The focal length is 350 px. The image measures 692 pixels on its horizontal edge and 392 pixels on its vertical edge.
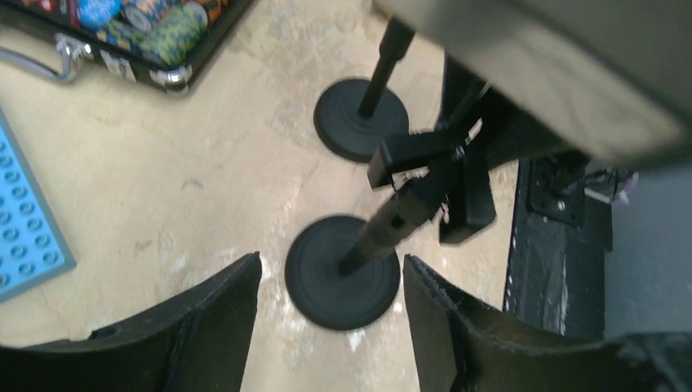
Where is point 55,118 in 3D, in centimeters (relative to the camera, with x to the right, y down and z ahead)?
(-28.5, -7.7, 33.4)

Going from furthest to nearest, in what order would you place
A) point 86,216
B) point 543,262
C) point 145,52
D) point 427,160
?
point 543,262
point 145,52
point 86,216
point 427,160

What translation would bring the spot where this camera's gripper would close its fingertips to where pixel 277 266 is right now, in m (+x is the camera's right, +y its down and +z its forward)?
(-0.061, 0.039, 0.179)

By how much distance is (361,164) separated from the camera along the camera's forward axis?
1.270 ft

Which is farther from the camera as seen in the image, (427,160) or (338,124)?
(338,124)

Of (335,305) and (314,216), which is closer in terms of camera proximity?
(335,305)

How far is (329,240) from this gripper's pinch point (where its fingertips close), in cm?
19.2

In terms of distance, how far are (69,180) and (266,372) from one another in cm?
24.8

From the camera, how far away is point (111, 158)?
13.05 inches

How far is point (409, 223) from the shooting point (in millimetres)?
143

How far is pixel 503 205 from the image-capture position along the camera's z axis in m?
0.408

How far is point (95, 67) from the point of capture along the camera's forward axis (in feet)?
1.190

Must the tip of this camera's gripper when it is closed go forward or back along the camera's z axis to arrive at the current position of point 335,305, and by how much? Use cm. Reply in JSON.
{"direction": "forward", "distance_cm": 16.6}

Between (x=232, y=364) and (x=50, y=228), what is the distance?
271mm

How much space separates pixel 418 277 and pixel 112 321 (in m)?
0.283

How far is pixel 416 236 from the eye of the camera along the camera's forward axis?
36.9cm

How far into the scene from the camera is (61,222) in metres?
0.302

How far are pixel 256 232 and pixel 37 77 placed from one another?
0.881 feet

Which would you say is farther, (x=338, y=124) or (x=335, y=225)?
(x=338, y=124)

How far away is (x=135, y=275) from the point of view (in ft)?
0.981

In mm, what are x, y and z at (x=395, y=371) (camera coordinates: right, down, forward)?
(40, 156, 315)

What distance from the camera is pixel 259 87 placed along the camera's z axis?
0.396m

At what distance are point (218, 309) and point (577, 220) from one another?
0.434 meters

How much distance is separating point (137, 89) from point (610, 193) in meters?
0.567

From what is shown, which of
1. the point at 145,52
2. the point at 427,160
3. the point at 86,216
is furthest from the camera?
the point at 145,52

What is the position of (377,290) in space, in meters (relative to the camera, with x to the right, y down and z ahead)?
(0.025, 0.086, 0.333)

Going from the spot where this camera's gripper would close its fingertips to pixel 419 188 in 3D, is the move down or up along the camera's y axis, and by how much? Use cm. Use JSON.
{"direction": "up", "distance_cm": 2.8}
